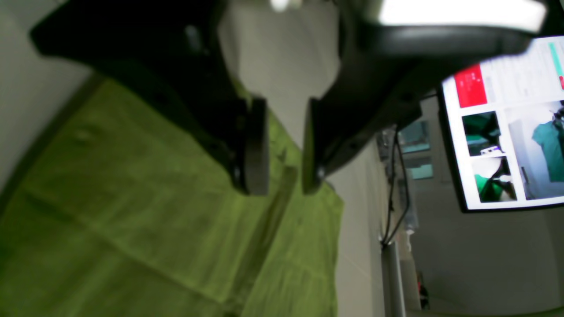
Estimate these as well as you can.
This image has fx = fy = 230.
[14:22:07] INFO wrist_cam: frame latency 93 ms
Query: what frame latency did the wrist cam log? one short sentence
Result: The wrist cam logged a frame latency of 93 ms.
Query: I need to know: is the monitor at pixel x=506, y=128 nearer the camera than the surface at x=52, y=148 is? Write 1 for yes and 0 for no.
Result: 0
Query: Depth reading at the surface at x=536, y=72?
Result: From the viewpoint of this photo, the surface at x=536, y=72 is 52.5 centimeters away.
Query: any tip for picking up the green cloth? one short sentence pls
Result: Pinch a raised fold or edge and lift slowly so it doesn't bunch up or slip.
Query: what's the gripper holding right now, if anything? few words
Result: Nothing, the jaws look empty
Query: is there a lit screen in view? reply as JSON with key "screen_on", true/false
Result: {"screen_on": true}
